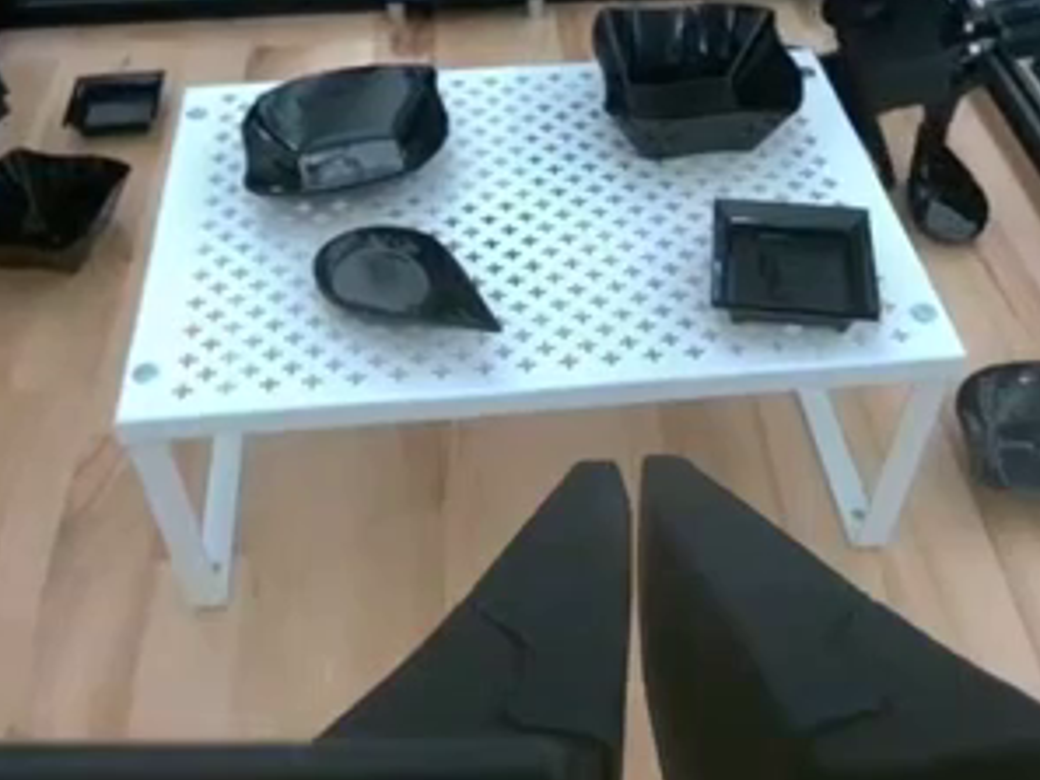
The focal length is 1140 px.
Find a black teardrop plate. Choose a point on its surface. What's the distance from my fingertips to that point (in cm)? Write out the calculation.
Where the fingertips would meet: pixel (640, 500), depth ≈ 10.9 cm
Black teardrop plate: pixel (390, 274), depth ≈ 43.9 cm
Forward = object depth - fingertip depth = 43.9 - 10.9 = 33.0 cm
Right of the fingertips ≈ -6.4 cm
Down from the fingertips ≈ -3.1 cm
Distance = sqrt(forward^2 + right^2 + down^2) = sqrt(33.0^2 + (-6.4)^2 + (-3.1)^2) = 33.8 cm
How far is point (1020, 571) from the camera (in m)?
0.518
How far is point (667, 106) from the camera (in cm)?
50.6
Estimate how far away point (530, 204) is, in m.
0.496
